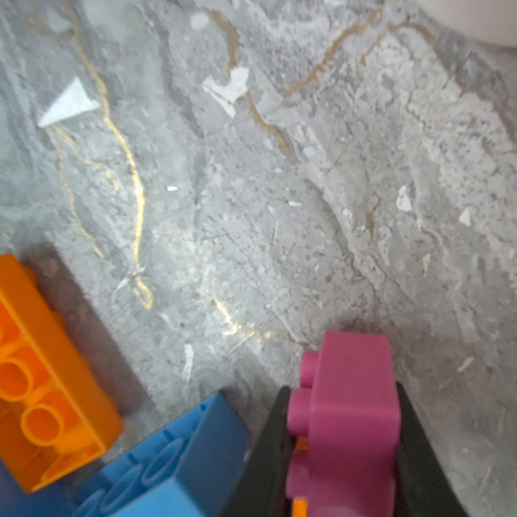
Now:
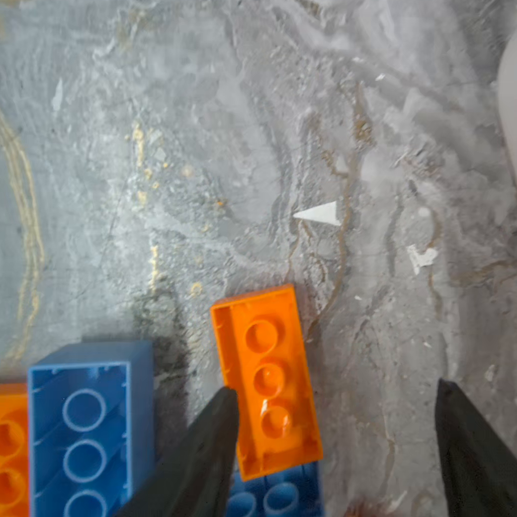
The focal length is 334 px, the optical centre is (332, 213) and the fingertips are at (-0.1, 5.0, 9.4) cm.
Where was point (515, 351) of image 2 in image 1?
[430, 150]
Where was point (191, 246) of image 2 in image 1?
out of view
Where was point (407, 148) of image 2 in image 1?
out of view
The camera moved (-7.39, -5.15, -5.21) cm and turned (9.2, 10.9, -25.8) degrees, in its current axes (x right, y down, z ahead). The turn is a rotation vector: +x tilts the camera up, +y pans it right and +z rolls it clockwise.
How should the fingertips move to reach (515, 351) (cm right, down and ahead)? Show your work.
Same point in image 1: (430, 150)
Lens distortion: small
Without the rotation = (430, 150) rotated by (-9.2, -10.9, 25.8) degrees = (370, 237)
Disparity in x = 370 − 515 = -145 px
Pixels from centre = 370 − 332 = 38 px
Depth = (focal length × move right − pixels from centre × move ahead) ÷ disparity = (334 × (-7.39) − 38 × (-5.21)) ÷ (-145) = (-2468.26 − (-197.98)) ÷ (-145) = -2270.28 ÷ (-145) = 15.7 cm
Right of the camera ≈ 8.7 cm
Down from the camera ≈ 6.1 cm
Offset = (right, down, depth) − fingertips = (8.7, 6.1, 15.7) − (-0.1, 5.0, 9.4) = (8.8, 1.1, 6.3) cm
Is that point where the fingertips would close? no
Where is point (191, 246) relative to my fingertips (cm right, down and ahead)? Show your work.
Same point in image 1: out of view, so can't triangulate
Depth by eye ≈ 13.7 cm
Right of the camera = (x − centre x) × depth ÷ focal length = (191 − 332) × 13.7 ÷ 334 = -5.8 cm
Down from the camera = (y − centre y) × depth ÷ focal length = (246 − 213) × 13.7 ÷ 334 = 1.4 cm
Offset = (right, down, depth) − fingertips = (-5.8, 1.4, 13.7) − (-0.1, 5.0, 9.4) = (-5.7, -3.6, 4.3) cm
Is that point where the fingertips would close? no
